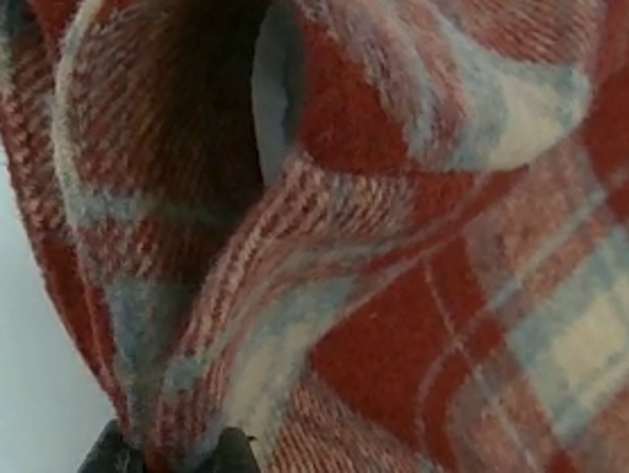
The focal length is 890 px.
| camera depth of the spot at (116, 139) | 132mm |
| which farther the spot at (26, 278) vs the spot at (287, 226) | the spot at (26, 278) |
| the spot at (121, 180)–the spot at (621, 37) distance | 128mm |
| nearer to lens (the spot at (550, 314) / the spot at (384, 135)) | the spot at (384, 135) |
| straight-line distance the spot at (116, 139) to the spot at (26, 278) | 93mm |
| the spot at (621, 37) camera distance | 210mm |
